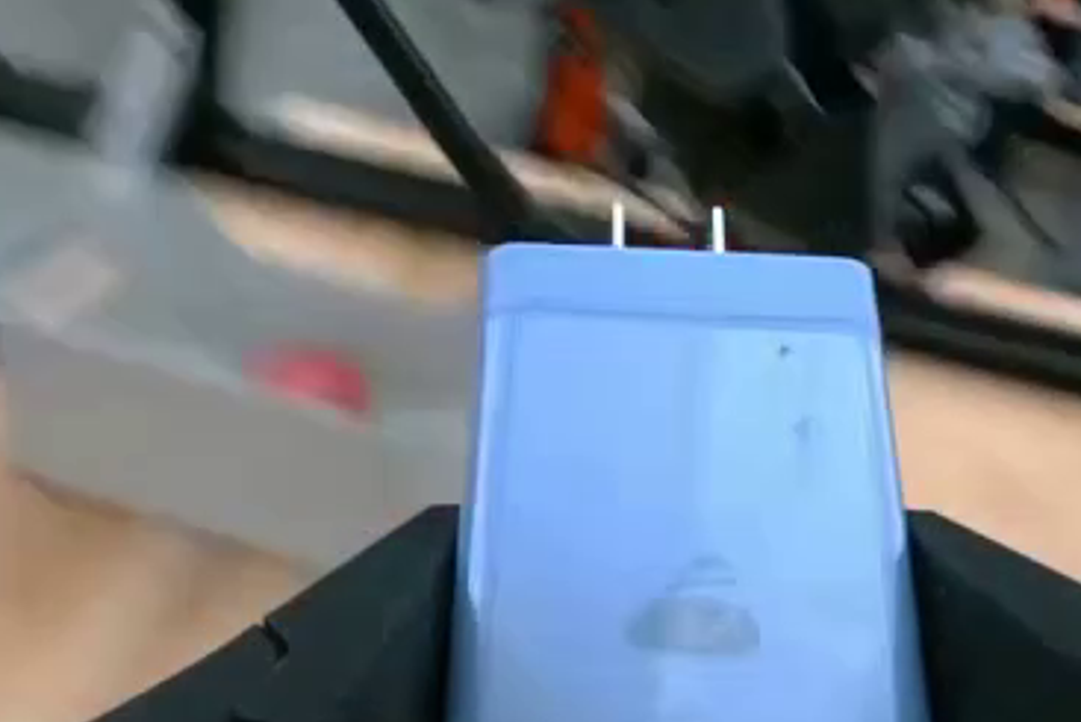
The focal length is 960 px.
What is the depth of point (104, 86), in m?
0.695
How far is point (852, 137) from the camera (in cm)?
24.4
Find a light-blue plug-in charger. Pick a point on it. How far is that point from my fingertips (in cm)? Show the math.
Where the fingertips would meet: at (669, 543), depth ≈ 10.9 cm
Light-blue plug-in charger: at (687, 508), depth ≈ 9.1 cm
Forward = object depth − fingertip depth = 9.1 − 10.9 = -1.8 cm
Right of the fingertips ≈ 0.0 cm
Down from the fingertips ≈ -0.6 cm
Straight-line distance = √(forward² + right² + down²) = √((-1.8)² + 0.0² + (-0.6)²) = 1.9 cm
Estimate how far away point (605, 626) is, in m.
0.086
